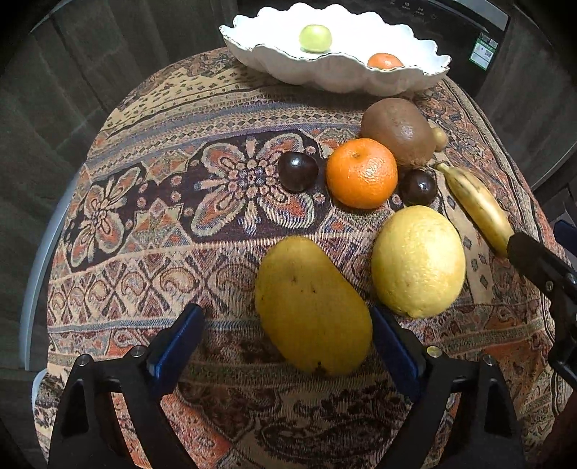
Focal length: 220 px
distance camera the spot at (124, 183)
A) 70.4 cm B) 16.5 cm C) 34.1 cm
B
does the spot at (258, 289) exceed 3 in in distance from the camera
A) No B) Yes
B
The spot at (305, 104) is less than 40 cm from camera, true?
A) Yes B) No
A
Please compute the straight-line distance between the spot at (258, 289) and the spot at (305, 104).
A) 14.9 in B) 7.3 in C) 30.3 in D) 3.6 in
B
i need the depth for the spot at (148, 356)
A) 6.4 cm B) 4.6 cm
A
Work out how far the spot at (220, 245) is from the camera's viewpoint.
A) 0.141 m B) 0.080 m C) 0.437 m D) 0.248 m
A
